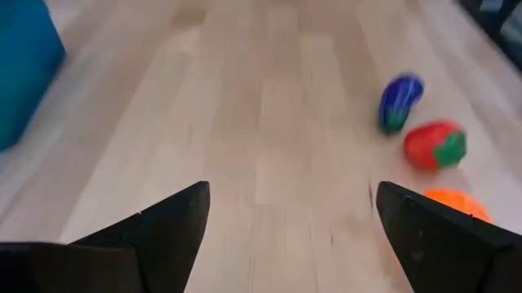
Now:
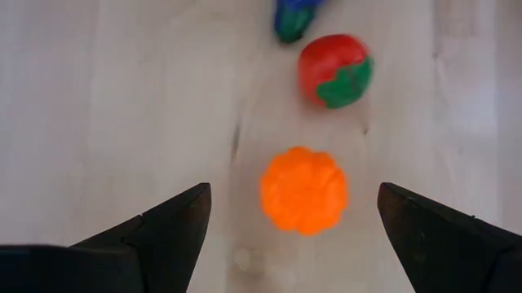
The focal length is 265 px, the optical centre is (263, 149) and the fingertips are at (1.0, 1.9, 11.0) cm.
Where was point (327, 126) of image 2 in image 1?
[437, 187]
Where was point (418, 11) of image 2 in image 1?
[468, 120]
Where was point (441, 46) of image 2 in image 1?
[495, 139]
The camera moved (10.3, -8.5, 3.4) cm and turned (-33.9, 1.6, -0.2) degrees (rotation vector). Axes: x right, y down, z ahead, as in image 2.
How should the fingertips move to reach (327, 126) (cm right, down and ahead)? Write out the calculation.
Match in image 1: (437, 187)
Lens distortion: small
Corrected for the turn = (437, 187) rotated by (33.9, -1.6, 0.2) degrees = (443, 23)
Disparity in x = 443 - 327 = 116 px
Pixels from centre = 443 - 263 = 180 px
Depth = (focal length × move right - pixels from centre × move ahead) / disparity = (265 × 10.3 - 180 × 3.4) / 116 = (2729.5 - 612) / 116 = 2117.5 / 116 = 18.3 cm
Right of the camera = (x - centre x) × depth / focal length = (327 - 263) × 18.3 / 265 = 4.4 cm
Down from the camera = (y - centre y) × depth / focal length = (126 - 149) × 18.3 / 265 = -1.6 cm
From the fingertips = (right, down, depth) - fingertips = (4.4, -1.6, 18.3) - (1.0, 1.9, 11.0) = (3.4, -3.5, 7.3) cm
Between the fingers? no
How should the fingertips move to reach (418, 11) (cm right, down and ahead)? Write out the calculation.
Match in image 1: (468, 120)
Lens distortion: small
Corrected for the turn = (468, 120) rotated by (33.9, -1.6, 0.2) degrees = (514, -70)
Disparity in x = 514 - 418 = 96 px
Pixels from centre = 514 - 263 = 251 px
Depth = (focal length × move right - pixels from centre × move ahead) / disparity = (265 × 10.3 - 251 × 3.4) / 96 = (2729.5 - 853.4) / 96 = 1876.1 / 96 = 19.5 cm
Right of the camera ≈ 11.6 cm
Down from the camera ≈ -10.2 cm
From the fingertips = (right, down, depth) - fingertips = (11.6, -10.2, 19.5) - (1.0, 1.9, 11.0) = (10.6, -12.1, 8.5) cm
Between the fingers? no
